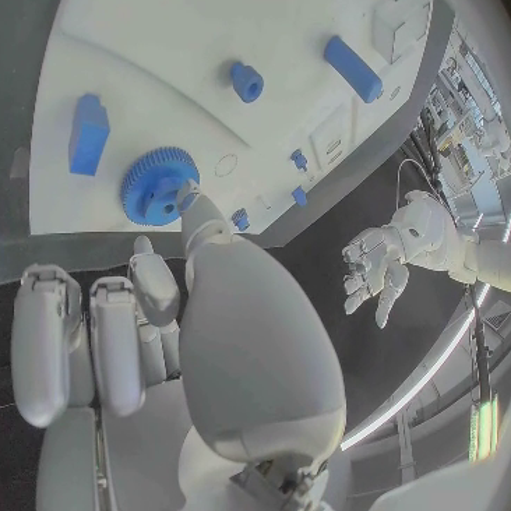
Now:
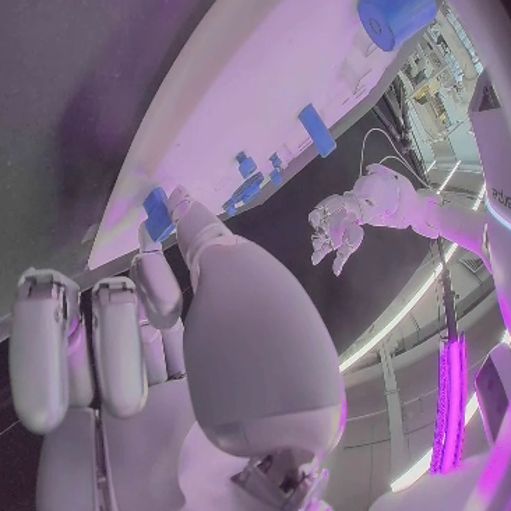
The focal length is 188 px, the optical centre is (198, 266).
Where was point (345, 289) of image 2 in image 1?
[368, 354]
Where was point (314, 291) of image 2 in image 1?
[334, 352]
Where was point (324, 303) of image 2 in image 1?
[344, 367]
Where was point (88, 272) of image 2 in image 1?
[41, 248]
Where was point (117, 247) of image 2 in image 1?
[73, 218]
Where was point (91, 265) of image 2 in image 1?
[39, 234]
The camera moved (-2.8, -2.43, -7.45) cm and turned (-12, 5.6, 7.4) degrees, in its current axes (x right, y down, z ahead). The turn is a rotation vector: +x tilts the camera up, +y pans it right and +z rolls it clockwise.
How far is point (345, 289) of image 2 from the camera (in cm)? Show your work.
In image 1: (368, 354)
Lens distortion: too large to triangulate
Depth ≈ 98.4 cm
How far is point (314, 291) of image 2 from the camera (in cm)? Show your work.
In image 1: (334, 352)
Lens distortion: too large to triangulate
Depth ≈ 101.0 cm
